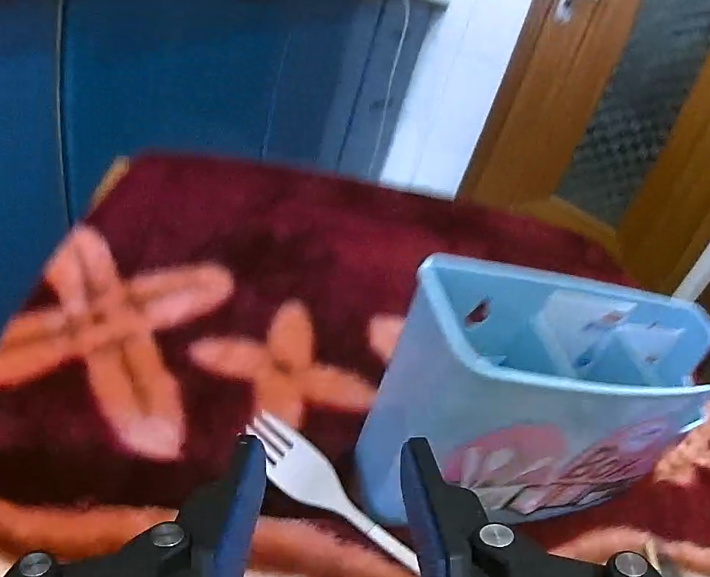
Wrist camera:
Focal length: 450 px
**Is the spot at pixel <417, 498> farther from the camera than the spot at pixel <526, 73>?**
No.

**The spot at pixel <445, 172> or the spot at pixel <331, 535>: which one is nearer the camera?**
spot at pixel <331, 535>

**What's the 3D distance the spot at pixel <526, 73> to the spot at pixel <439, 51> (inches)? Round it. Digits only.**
13

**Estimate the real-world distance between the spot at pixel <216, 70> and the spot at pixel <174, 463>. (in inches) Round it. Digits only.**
27

